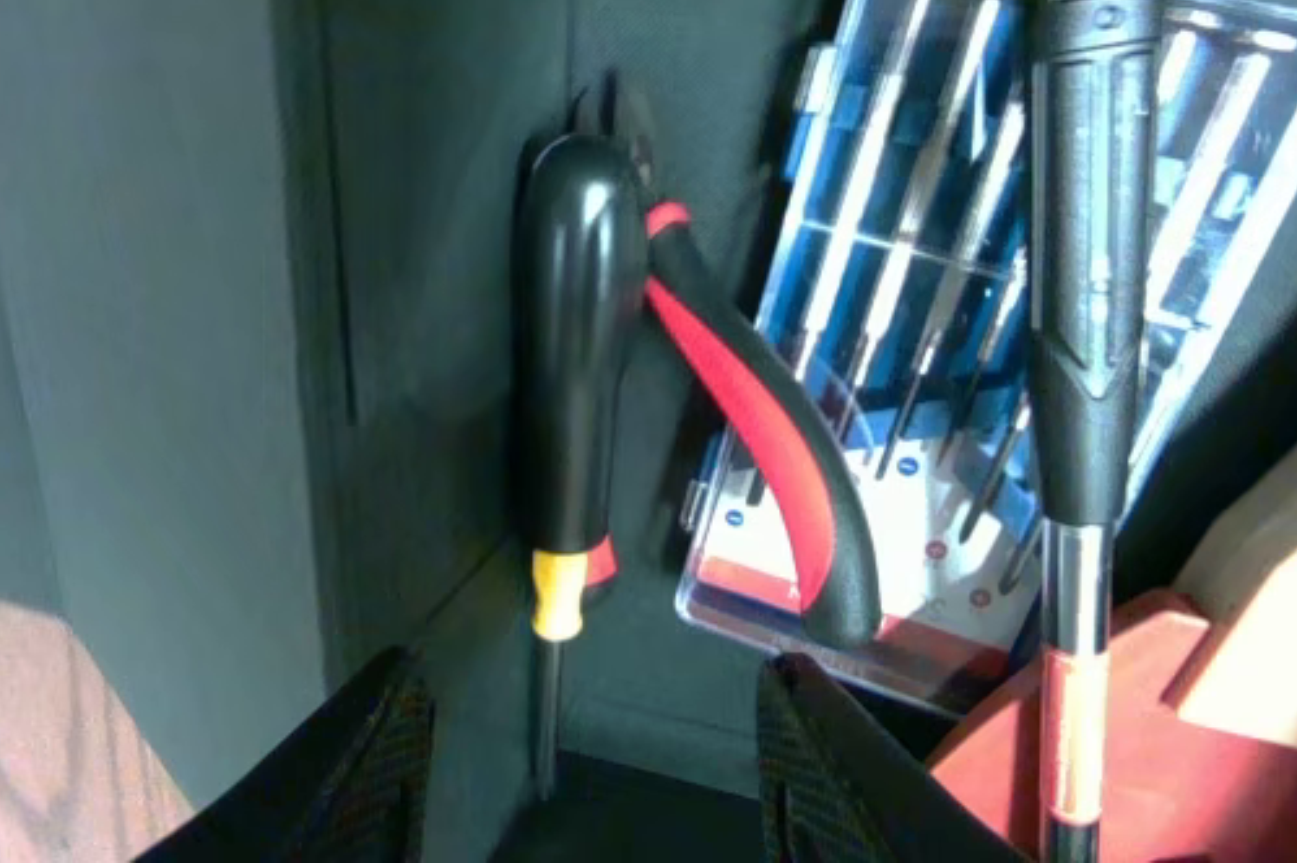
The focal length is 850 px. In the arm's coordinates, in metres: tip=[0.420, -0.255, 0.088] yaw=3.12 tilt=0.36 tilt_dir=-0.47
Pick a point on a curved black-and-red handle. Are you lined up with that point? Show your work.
Curved black-and-red handle: at (757, 393)
Going straight down, the gripper lands at: (733, 436)
Offset right in the image ~ 0.009 m
Offset up in the image ~ 0.020 m
Image right, in the arm's axes = (cos(yaw), sin(yaw)) = (cos(3.12), sin(3.12)) = (-1.000, 0.022)
Image up, in the arm's axes = (-sin(yaw), cos(yaw)) = (-0.022, -1.000)
Move = offset right * image right + offset up * image up = 0.009 * (-1.000, 0.022) + 0.020 * (-0.022, -1.000) = (-0.009, -0.020) m
Target = tip + move = (0.420, -0.255) + (-0.009, -0.020) = (0.411, -0.275) m
Distance to move = sqrt((-0.009)**2 + (-0.020)**2) = 0.022 m
Lined up (within 0.02 m)? 0.022 >= 0.02, so no
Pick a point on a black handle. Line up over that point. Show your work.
Black handle: at (578, 256)
Going straight down, the gripper lands at: (733, 436)
Offset right in the image ~ -0.023 m
Offset up in the image ~ 0.041 m
Image right, in the arm's axes = (cos(yaw), sin(yaw)) = (cos(3.12), sin(3.12)) = (-1.000, 0.022)
Image up, in the arm's axes = (-sin(yaw), cos(yaw)) = (-0.022, -1.000)
Move = offset right * image right + offset up * image up = -0.023 * (-1.000, 0.022) + 0.041 * (-0.022, -1.000) = (0.022, -0.042) m
Target = tip + move = (0.420, -0.255) + (0.022, -0.042) = (0.442, -0.297) m
Distance to move = sqrt(0.022**2 + (-0.042)**2) = 0.047 m
Already lined up (within 0.02 m)? 0.047 >= 0.02, so no
